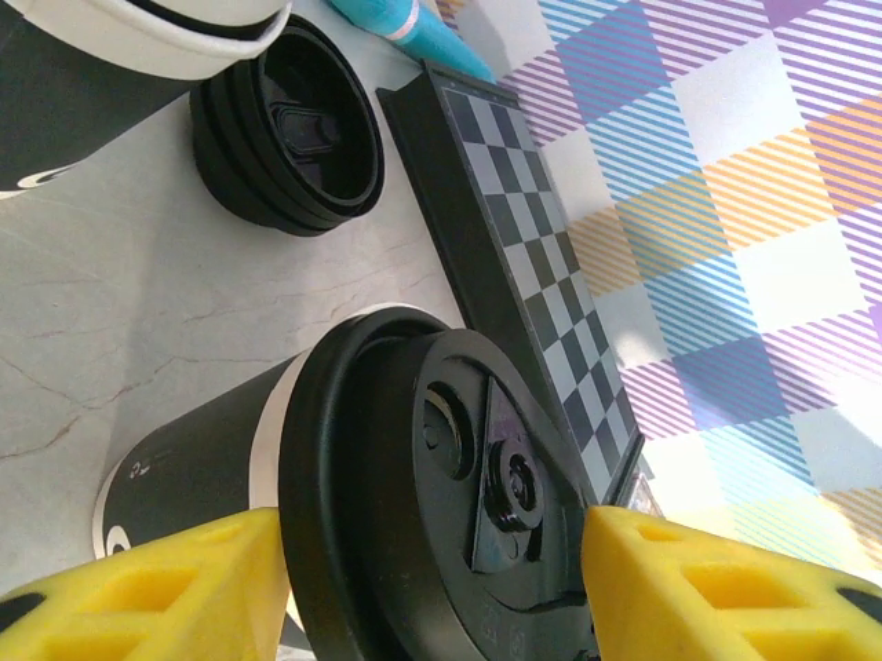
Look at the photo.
The black lid located at (433,489): how far above or below the gripper axis, as the wrist camera sees it? No need to be exact. Spell it out. -> up one centimetre
Give the along-axis distance from the fingertip plane to the black checkered board located at (510,175). No need to be exact. Spell it out. -> thirty-eight centimetres
Does the hand's line of travel pass the black checkered board located at (510,175) at a distance of 4.6 centimetres or less? True or false? -> false
please estimate depth for the black lid located at (433,489)
No need to be exact. Spell it out. -> nine centimetres
